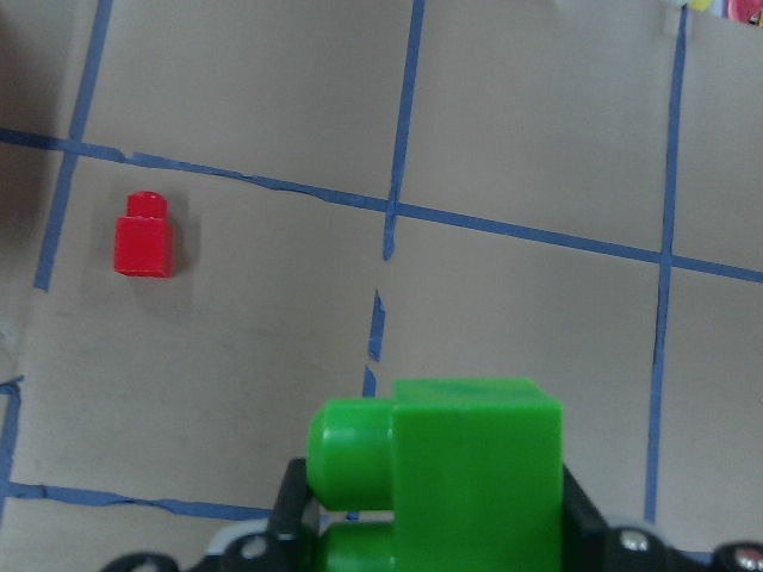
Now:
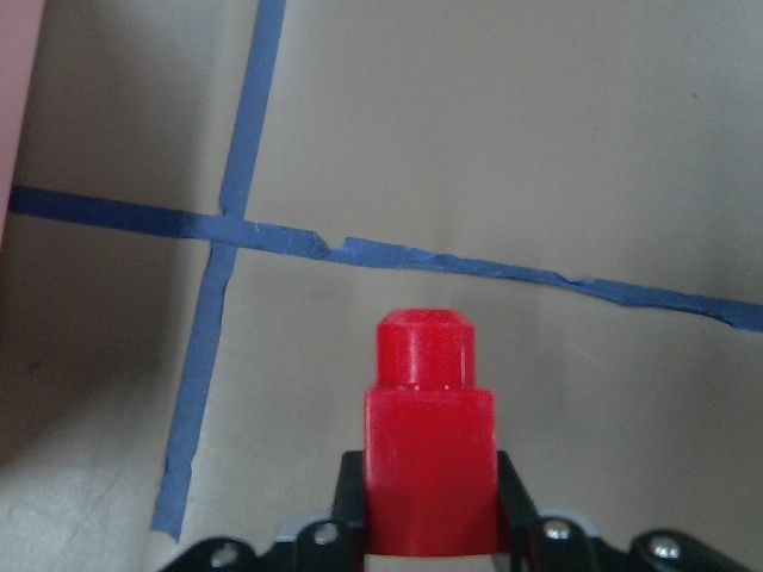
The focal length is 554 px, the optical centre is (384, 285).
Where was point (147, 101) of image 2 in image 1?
[33, 82]
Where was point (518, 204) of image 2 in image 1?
[224, 141]
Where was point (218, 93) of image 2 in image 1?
[71, 79]
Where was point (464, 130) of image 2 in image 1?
[199, 104]
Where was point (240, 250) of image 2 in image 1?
[81, 157]
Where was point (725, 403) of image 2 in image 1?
[320, 236]
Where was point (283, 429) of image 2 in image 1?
[101, 243]
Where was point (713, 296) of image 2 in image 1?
[318, 187]
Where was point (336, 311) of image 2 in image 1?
[130, 188]
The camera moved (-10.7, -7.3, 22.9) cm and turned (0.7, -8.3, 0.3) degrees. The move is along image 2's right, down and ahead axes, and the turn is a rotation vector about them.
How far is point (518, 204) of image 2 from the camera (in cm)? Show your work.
Same point in image 1: (224, 141)
Lens distortion: small
Without the rotation = (224, 141) rotated by (-0.7, 8.3, -0.3) degrees = (308, 153)
Shift in x = 308 - 518 = -210 px
Pixels from centre = 308 - 384 = -76 px
Depth = (focal length * move right - pixels from centre * move ahead) / shift = (554 * (-10.7) - (-76) * 22.9) / (-210) = (-5927.8 - (-1740.4)) / (-210) = -4187.4 / (-210) = 19.9 cm
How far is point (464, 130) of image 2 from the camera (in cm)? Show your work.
Same point in image 1: (199, 104)
Lens distortion: small
Without the rotation = (199, 104) rotated by (-0.7, 8.3, -0.3) degrees = (284, 119)
Shift in x = 284 - 464 = -180 px
Pixels from centre = 284 - 384 = -100 px
Depth = (focal length * move right - pixels from centre * move ahead) / shift = (554 * (-10.7) - (-100) * 22.9) / (-180) = (-5927.8 - (-2290)) / (-180) = -3637.8 / (-180) = 20.2 cm
